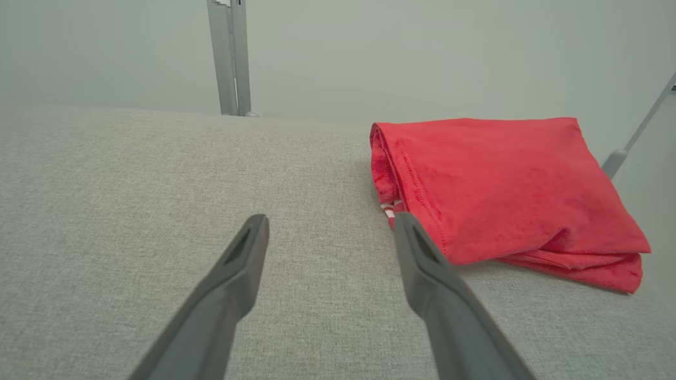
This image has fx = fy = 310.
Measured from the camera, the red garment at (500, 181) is 24.4 centimeters away.
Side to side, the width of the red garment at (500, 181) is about 20.3 centimeters.
